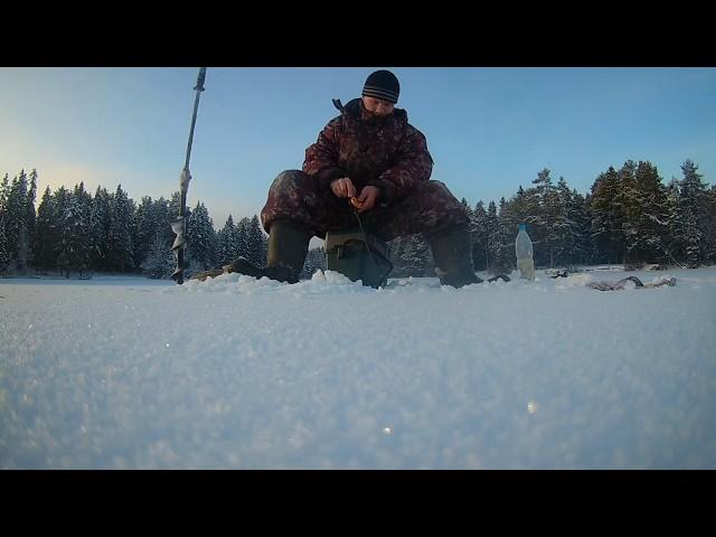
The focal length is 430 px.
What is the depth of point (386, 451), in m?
0.578
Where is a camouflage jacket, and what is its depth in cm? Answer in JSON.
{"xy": [370, 152], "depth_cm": 194.1}
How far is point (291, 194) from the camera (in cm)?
179.0
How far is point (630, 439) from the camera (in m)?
0.584
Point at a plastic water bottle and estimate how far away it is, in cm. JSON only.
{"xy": [525, 254], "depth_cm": 276.0}
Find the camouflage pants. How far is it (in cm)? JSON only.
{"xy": [377, 219], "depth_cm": 195.9}
